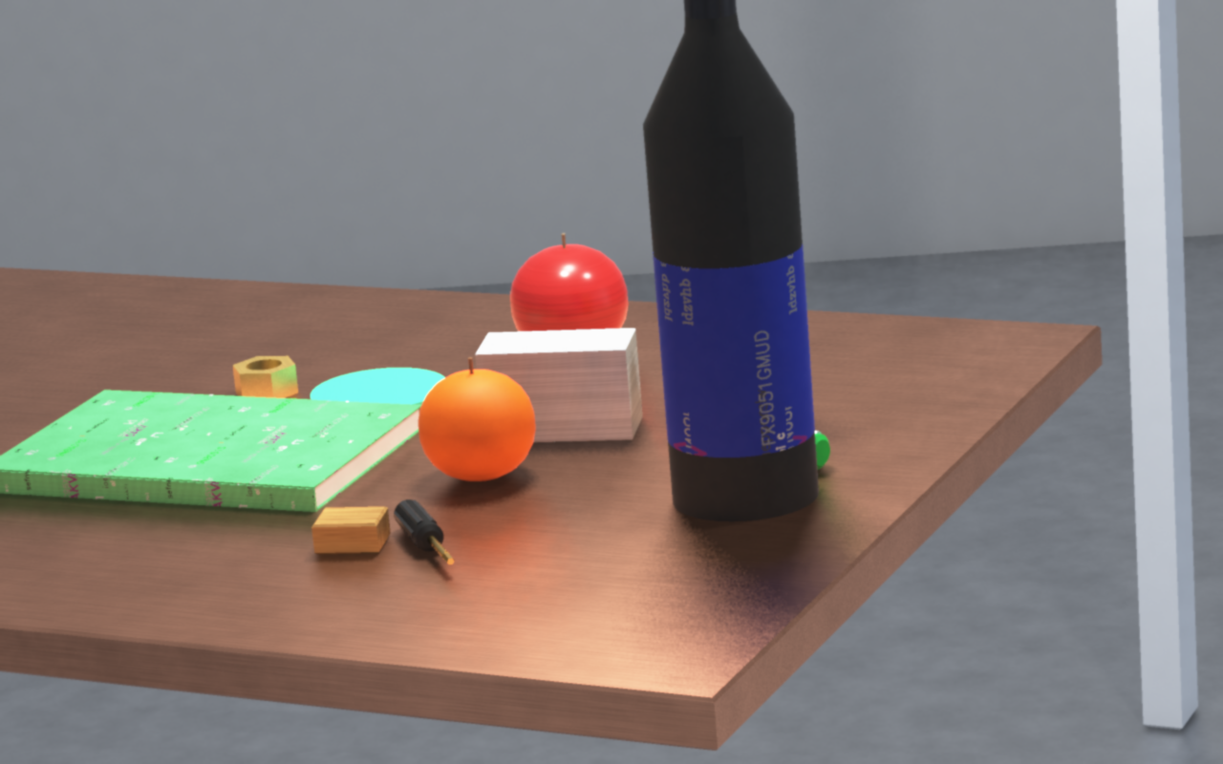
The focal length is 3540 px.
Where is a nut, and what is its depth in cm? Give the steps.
Location: (266, 377)
Edge pixels: (234, 377), (295, 377)
Apparent size = 295 - 234 = 61 px
Physical size ≈ 4.1 cm
Depth = focal length × physical size / apparent size = 3540 × 4.1 / 61 = 237.9 cm
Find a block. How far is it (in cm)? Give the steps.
Location: (572, 380)
Edge pixels: (557, 330), (560, 441)
Apparent size = √((560 - 557)² + (441 - 330)²) = 111 px
Physical size ≈ 7.1 cm
Depth = focal length × physical size / apparent size = 3540 × 7.1 / 111 = 226.4 cm
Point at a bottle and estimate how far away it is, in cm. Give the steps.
Location: (729, 278)
Edge pixels: (654, 264), (802, 254)
Apparent size = √((802 - 654)² + (264 - 254)²) = 148 px
Physical size ≈ 8.7 cm
Depth = focal length × physical size / apparent size = 3540 × 8.7 / 148 = 208.1 cm
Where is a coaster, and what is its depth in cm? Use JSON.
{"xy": [379, 386], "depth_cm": 238.3}
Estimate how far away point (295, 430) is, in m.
2.267
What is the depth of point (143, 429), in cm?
229.5
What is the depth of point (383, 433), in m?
2.247
